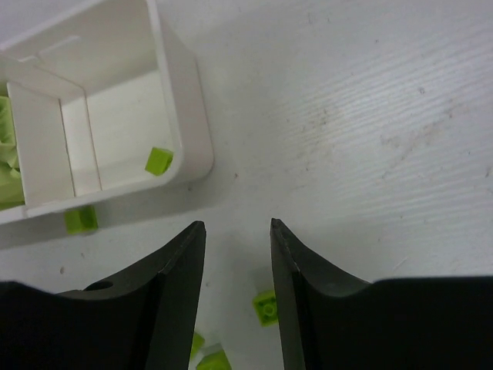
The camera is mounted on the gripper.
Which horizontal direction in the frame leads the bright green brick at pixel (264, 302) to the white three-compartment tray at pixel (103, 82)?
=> left
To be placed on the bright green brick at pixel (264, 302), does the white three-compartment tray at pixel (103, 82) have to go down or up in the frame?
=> down
